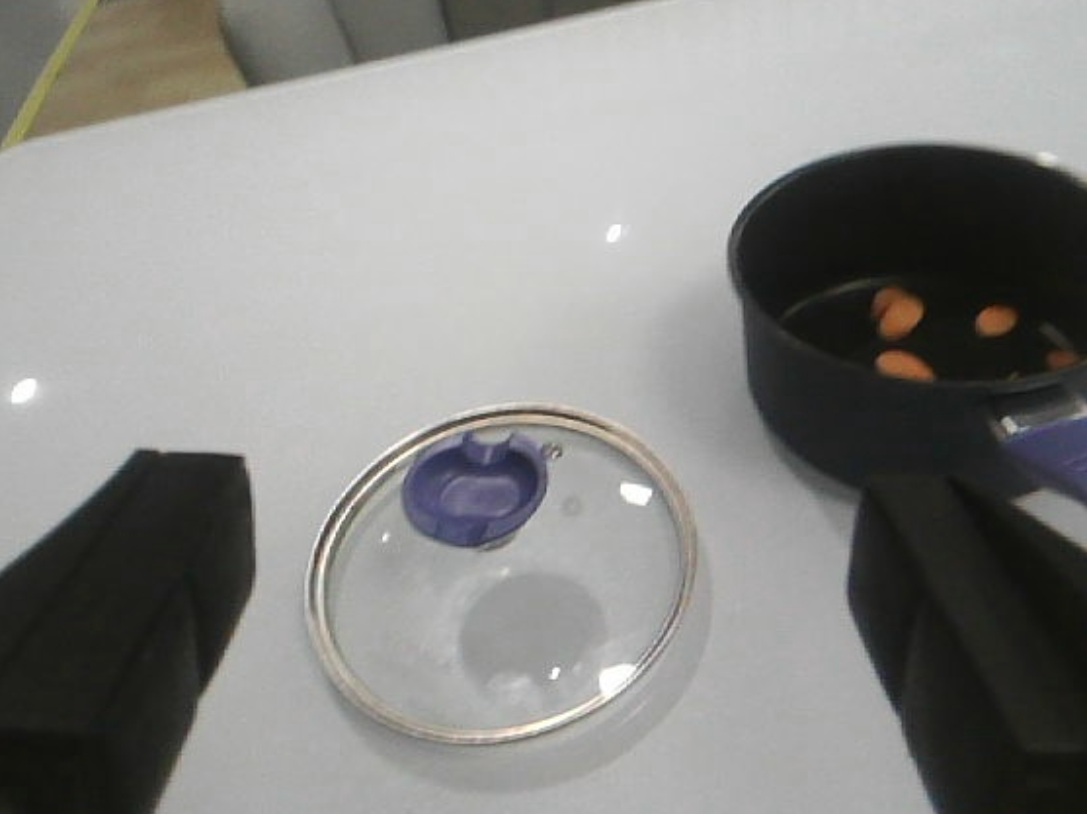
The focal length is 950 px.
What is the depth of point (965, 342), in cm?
47.0
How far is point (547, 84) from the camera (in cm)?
76.9
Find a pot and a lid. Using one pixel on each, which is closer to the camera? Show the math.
Pot: at (972, 233), depth ≈ 46.9 cm
Lid: at (500, 578), depth ≈ 42.1 cm
Depths: 42.1 < 46.9
Closer to the camera: lid
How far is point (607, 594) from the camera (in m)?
0.406
